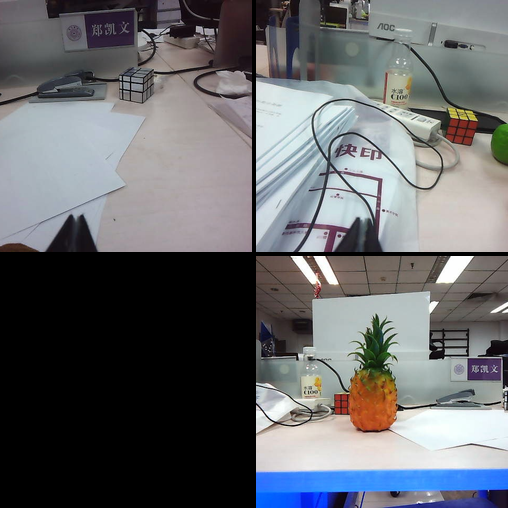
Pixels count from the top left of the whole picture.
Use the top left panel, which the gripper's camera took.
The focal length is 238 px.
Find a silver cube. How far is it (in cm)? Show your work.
Pixel: (136, 83)
Edges: (136, 67), (136, 102)
Size in pixels = 102 - 67 = 35 px
True size: about 7.6 cm
Depth = focal length * true size / size in pixels = 238 * 7.6 / 35 = 51.7 cm
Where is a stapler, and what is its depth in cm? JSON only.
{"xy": [66, 86], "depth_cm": 56.3}
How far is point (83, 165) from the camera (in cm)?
34.9
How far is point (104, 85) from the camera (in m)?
0.603
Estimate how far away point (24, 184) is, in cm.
32.6
